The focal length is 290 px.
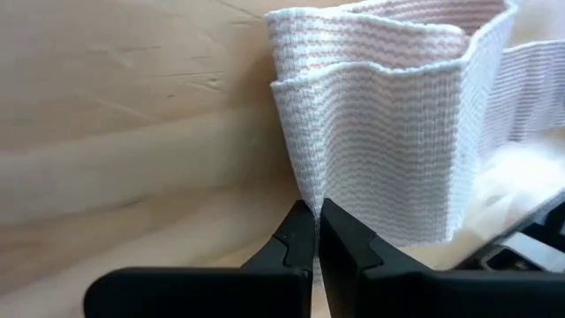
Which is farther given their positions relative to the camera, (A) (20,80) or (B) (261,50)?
(B) (261,50)

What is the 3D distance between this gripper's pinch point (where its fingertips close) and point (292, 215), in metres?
0.024

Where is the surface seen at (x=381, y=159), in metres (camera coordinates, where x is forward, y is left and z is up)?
(0.120, -0.041, 0.001)

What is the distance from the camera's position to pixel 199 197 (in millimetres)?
106

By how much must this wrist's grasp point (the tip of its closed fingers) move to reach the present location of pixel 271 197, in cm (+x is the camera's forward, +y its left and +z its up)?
(1.3, 1.6, 0.4)

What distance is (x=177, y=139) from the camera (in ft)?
0.309

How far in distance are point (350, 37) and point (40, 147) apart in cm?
10.2

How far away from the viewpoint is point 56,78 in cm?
7.3

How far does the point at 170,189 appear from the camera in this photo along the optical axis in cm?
9.9

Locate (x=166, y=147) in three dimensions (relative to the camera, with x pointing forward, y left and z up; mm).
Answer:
(93, 39, 5)

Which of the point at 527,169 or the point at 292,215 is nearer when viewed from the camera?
the point at 292,215

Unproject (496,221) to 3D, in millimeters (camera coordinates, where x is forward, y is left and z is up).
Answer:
(279, -209, -59)

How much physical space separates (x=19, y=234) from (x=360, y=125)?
0.116 metres

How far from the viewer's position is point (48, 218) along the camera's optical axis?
8.3cm

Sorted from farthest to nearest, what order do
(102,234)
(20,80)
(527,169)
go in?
1. (527,169)
2. (102,234)
3. (20,80)

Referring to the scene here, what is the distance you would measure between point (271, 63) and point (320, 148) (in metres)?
0.035

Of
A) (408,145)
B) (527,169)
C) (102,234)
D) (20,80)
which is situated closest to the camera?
(20,80)

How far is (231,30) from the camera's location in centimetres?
9.1

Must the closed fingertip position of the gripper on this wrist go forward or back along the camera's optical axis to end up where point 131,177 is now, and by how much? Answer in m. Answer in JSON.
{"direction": "back", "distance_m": 0.018}

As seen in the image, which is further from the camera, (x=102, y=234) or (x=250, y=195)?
(x=250, y=195)

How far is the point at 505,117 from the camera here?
0.201 meters

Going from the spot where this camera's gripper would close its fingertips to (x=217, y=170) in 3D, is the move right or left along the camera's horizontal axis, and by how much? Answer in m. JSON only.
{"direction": "left", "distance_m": 0.035}

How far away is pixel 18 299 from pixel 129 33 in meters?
0.087

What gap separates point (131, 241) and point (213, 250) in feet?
0.103

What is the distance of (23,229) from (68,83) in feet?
0.145

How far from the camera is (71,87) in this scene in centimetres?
7.5

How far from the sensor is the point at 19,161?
0.245ft
